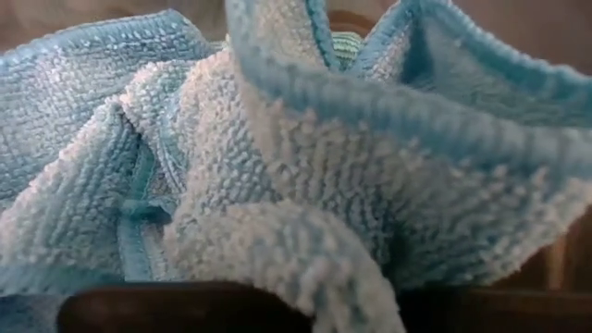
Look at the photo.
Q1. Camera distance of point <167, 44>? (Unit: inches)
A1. 4.5

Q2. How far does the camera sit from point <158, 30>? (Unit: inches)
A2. 4.5

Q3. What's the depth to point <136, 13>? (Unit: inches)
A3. 5.3

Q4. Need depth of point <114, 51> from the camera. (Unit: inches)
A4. 4.5

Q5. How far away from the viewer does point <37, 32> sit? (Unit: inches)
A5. 5.6

